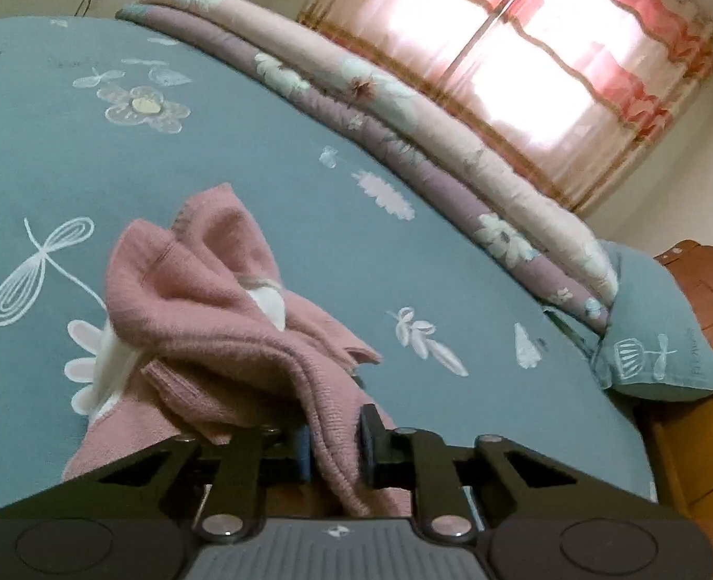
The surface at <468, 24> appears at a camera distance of 1843 millimetres.
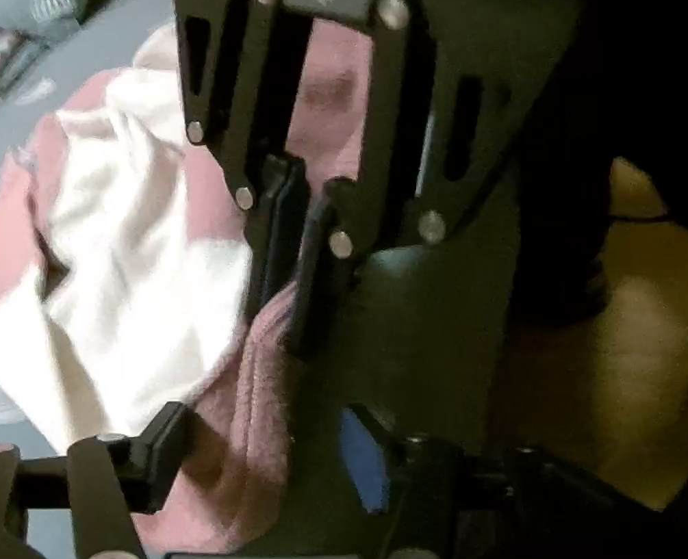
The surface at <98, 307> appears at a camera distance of 232 millimetres.
